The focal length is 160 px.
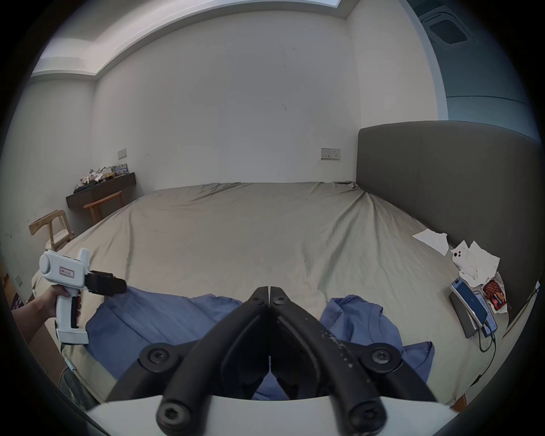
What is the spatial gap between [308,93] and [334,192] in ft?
2.843

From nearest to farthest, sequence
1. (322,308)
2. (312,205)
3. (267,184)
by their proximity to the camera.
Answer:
(322,308), (312,205), (267,184)

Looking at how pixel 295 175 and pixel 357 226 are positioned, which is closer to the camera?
pixel 357 226

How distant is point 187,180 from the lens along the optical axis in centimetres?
135.4

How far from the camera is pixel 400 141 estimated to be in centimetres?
64.8

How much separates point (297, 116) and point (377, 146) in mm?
664

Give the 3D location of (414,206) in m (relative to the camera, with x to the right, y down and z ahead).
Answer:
(0.720, -0.059, 0.607)

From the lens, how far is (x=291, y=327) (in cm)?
6.5

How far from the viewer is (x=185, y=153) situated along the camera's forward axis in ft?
4.099

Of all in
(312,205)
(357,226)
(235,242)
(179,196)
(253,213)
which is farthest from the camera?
(179,196)

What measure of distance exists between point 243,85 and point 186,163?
0.854 metres

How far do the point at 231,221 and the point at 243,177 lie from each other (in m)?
0.782

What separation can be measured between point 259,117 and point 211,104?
439 mm

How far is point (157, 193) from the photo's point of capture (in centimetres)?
123.1

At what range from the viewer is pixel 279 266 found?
15.87 inches

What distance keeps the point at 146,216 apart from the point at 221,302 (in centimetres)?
78.3

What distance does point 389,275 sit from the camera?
0.332m

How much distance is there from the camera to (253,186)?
1.214 m

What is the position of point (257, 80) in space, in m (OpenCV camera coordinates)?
(-0.126, -1.132, 1.006)

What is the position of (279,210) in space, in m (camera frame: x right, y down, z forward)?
(0.031, -0.039, 0.768)

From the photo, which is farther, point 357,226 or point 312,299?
point 357,226

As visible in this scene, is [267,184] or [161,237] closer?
[161,237]

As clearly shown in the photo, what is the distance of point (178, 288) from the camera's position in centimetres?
31.9
